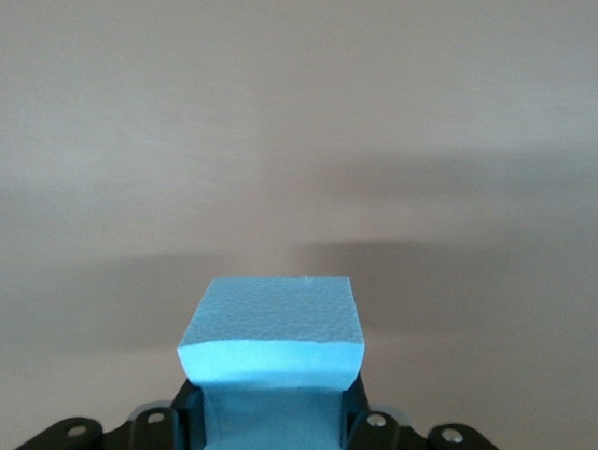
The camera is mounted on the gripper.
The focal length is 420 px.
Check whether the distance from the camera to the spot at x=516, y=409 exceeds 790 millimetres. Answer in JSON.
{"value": false}
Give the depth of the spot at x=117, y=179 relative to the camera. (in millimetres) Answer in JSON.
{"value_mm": 295}
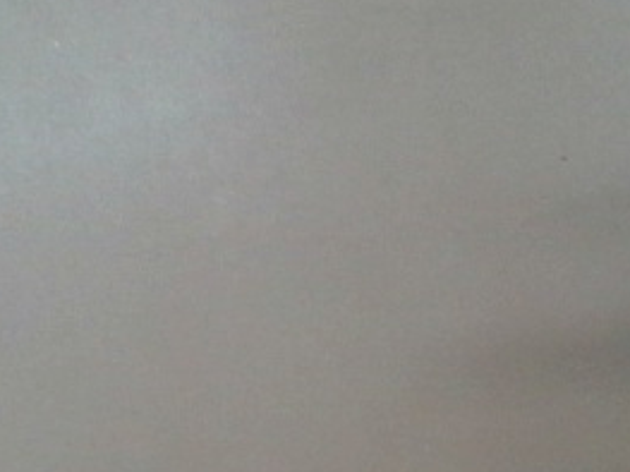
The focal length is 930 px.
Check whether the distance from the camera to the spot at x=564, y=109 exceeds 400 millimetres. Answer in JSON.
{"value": true}
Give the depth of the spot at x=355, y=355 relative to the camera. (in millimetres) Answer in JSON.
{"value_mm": 600}
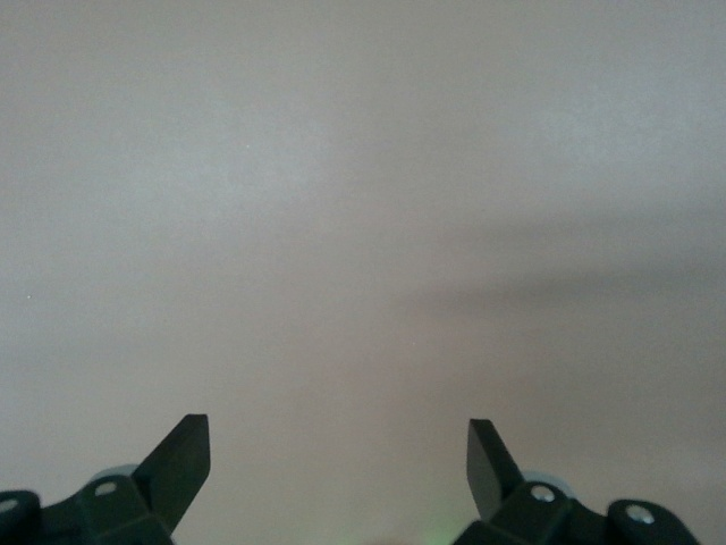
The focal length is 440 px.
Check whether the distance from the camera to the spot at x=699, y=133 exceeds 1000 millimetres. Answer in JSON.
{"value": false}
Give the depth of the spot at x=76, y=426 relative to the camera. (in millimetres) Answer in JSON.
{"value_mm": 656}
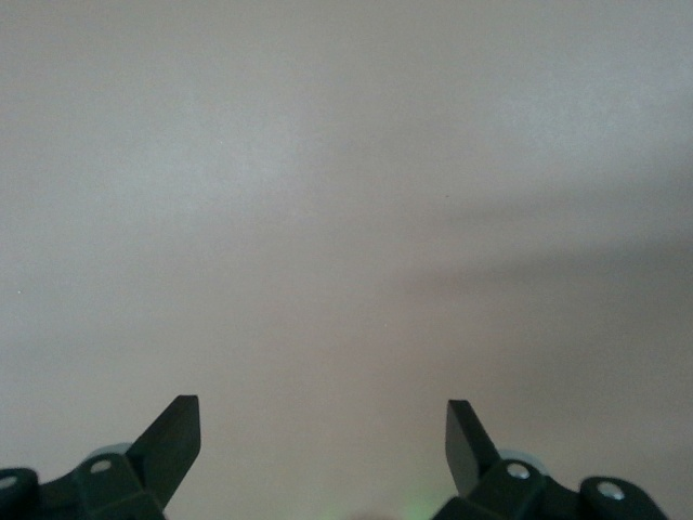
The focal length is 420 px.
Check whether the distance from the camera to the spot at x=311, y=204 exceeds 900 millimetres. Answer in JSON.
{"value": false}
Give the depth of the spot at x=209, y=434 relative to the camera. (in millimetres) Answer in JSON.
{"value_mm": 660}
